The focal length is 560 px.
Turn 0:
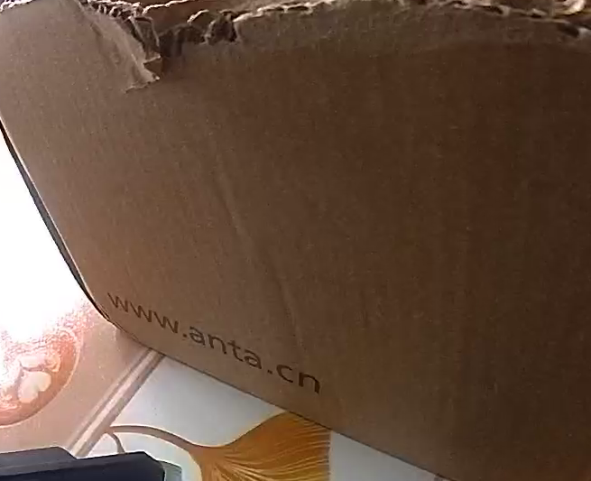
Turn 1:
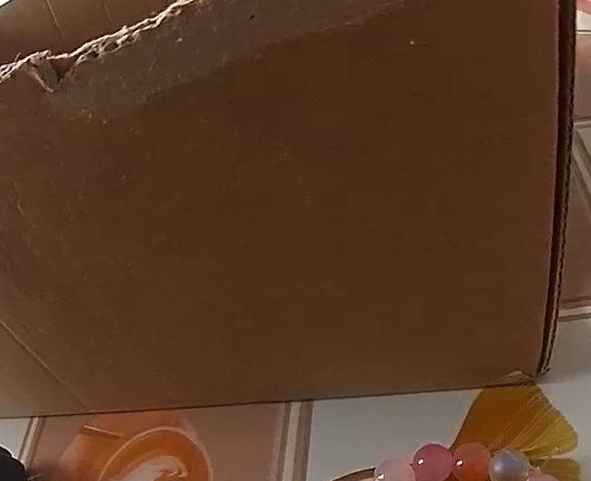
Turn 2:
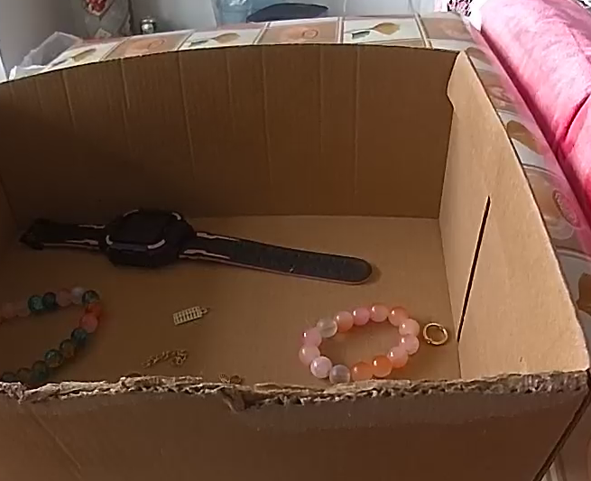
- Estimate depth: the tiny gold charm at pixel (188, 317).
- ~11.4 inches
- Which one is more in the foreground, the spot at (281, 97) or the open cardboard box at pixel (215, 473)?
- the open cardboard box at pixel (215, 473)
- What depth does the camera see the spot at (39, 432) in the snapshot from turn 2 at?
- ~5.2 inches
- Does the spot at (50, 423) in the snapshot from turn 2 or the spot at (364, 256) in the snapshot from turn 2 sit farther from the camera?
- the spot at (364, 256) in the snapshot from turn 2
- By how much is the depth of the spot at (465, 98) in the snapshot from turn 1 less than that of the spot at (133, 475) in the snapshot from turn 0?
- 2.0 inches
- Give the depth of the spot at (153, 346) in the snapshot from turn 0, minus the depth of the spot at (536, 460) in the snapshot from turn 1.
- 2.5 inches
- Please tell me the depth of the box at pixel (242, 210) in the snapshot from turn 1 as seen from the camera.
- ~4.1 inches
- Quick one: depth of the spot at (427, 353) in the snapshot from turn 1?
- ~5.0 inches
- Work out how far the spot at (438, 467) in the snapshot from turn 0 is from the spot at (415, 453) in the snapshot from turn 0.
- ~0.3 inches
